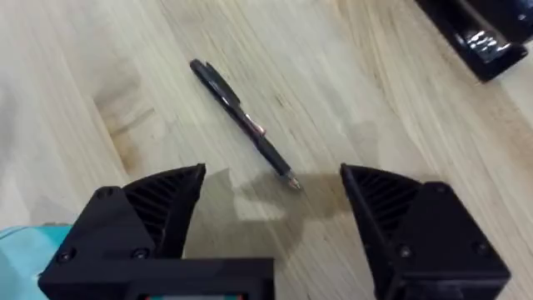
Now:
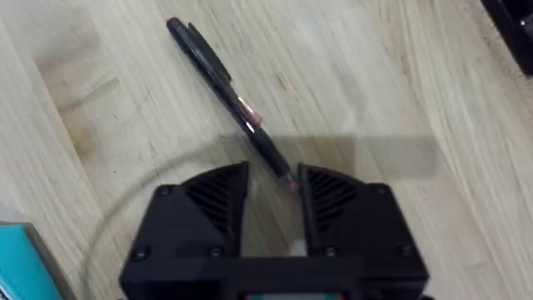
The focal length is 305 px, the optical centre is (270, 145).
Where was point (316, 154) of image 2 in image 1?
[312, 156]
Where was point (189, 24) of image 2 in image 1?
[207, 63]
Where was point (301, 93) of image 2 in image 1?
[296, 109]
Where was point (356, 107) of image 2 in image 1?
[341, 116]
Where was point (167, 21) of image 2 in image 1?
[190, 62]
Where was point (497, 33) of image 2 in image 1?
[452, 50]
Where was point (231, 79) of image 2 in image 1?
[240, 102]
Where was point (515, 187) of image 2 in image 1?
[485, 174]
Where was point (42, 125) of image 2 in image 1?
[98, 147]
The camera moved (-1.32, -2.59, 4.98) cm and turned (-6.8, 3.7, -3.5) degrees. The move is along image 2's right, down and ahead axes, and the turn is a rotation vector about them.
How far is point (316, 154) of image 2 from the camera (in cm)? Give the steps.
Same point in image 1: (312, 156)
Lens distortion: small
Corrected for the turn = (312, 156) rotated by (6.8, -3.7, 3.5) degrees = (293, 122)
Disparity in y = 122 − 154 = -32 px
Pixels from centre = 122 − 145 = -23 px
Depth = (focal length × move down − pixels from centre × move ahead) ÷ disparity = (305 × (-2.59) − (-23) × 4.98) ÷ (-32) = (-789.95 − (-114.54)) ÷ (-32) = -675.41 ÷ (-32) = 21.1 cm
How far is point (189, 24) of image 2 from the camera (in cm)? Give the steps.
Same point in image 1: (207, 63)
Lens distortion: small
Corrected for the turn = (207, 63) rotated by (6.8, -3.7, 3.5) degrees = (190, 16)
Disparity in y = 16 − 24 = -8 px, too small to triangulate
Depth ≈ 20.4 cm
